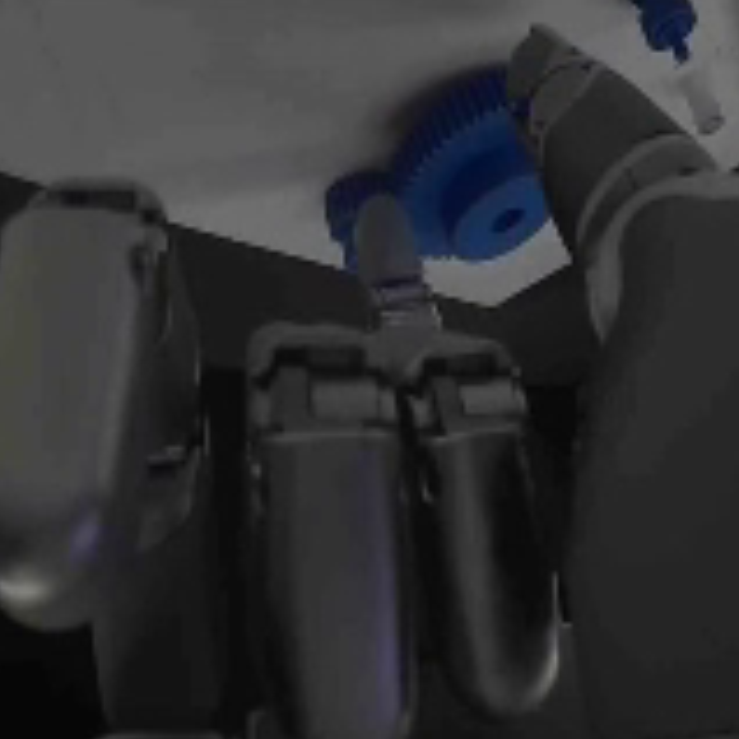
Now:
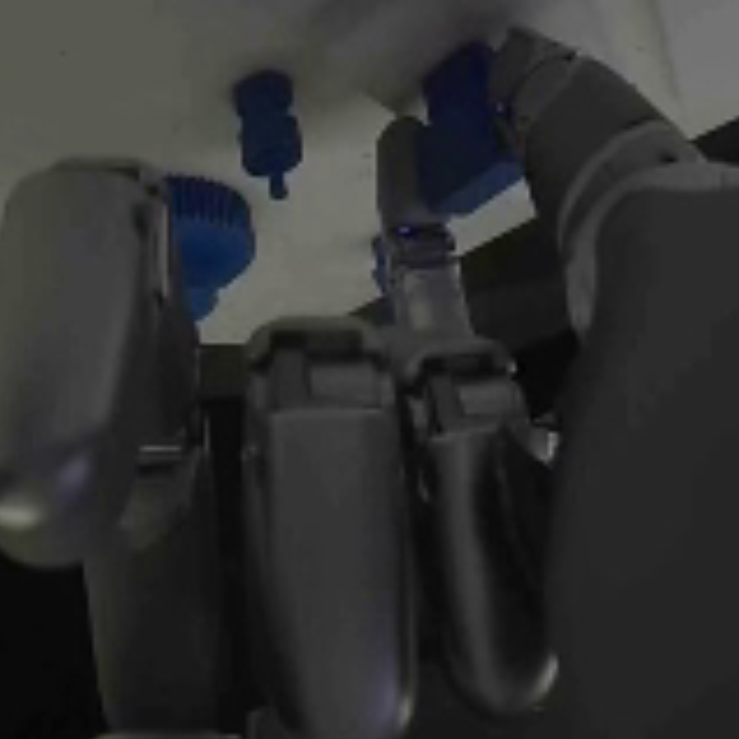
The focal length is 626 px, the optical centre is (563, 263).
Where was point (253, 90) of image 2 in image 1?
out of view
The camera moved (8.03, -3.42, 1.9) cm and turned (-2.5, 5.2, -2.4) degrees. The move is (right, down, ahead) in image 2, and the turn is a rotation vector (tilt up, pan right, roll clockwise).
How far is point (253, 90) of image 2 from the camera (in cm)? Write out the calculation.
In image 1: out of view, so can't triangulate
Estimated depth ≈ 12.4 cm
